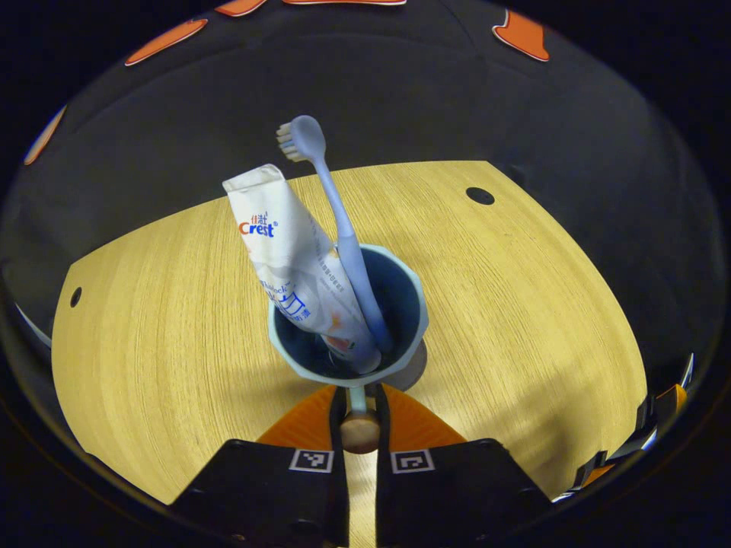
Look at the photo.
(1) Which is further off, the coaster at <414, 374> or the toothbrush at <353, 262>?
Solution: the coaster
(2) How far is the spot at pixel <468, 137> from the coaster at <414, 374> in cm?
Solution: 49.6 cm
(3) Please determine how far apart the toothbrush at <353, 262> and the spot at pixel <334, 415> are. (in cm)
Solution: 7.9 cm
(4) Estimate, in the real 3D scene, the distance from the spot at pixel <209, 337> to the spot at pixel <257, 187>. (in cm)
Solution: 22.8 cm
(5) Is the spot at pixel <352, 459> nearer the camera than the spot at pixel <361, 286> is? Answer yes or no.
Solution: no
